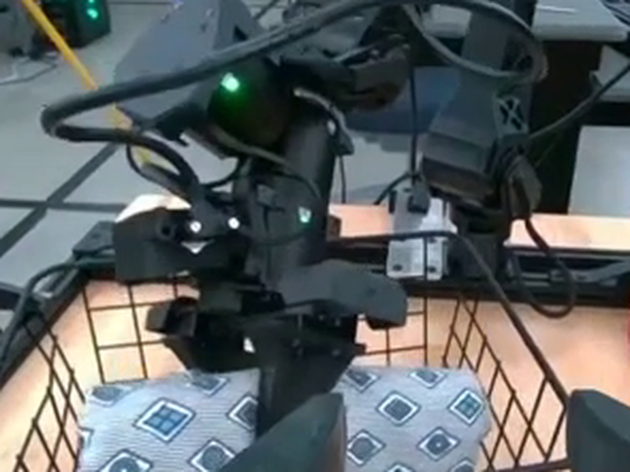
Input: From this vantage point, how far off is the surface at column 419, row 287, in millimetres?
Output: 623 millimetres
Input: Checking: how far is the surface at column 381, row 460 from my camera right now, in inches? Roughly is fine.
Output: 14 inches
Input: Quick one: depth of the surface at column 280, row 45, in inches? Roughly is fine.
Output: 13 inches
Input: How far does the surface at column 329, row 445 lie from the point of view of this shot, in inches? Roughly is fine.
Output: 3 inches
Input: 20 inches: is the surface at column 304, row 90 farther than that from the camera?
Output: No
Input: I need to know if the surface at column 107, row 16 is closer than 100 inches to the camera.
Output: No
